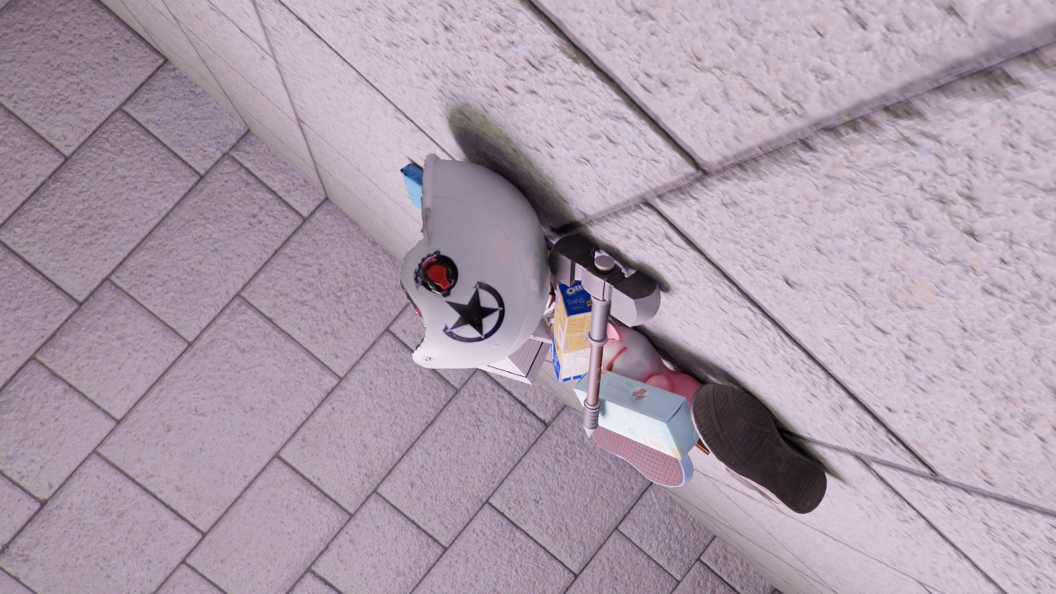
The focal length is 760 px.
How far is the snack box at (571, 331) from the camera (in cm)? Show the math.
Edge pixels: (574, 282), (570, 381)
Physical span ≈ 14.3 cm
Apparent span = sqrt((574 - 570)^2 + (381 - 282)^2) = 99 px
Depth = focal length * physical span / apparent span = 760 * 14.3 / 99 = 109.8 cm
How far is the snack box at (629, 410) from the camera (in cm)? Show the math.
Edge pixels: (575, 385), (699, 437)
Physical span ≈ 18.5 cm
Apparent span = sqrt((699 - 575)^2 + (437 - 385)^2) = 134 px
Depth = focal length * physical span / apparent span = 760 * 18.5 / 134 = 104.9 cm
